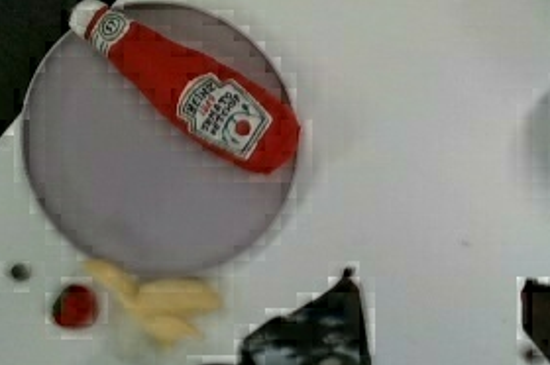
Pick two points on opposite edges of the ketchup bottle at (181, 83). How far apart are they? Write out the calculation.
Actual span ≈ 6.0 cm
Edge pixels: (163, 113), (201, 54)
Span in pixels = √((201 − 163)² + (113 − 54)²) = 70 px
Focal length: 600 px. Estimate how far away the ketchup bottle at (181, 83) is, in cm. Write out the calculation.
Depth = focal length × actual span / span in pixels = 600 × 6.0 / 70 = 51.4 cm
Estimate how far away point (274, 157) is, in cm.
51.2
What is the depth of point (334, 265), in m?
0.566
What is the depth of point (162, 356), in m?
0.559
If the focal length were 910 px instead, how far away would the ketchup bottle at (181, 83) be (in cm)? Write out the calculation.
Depth = focal length × actual span / span in pixels = 910 × 6.0 / 70 = 78.0 cm
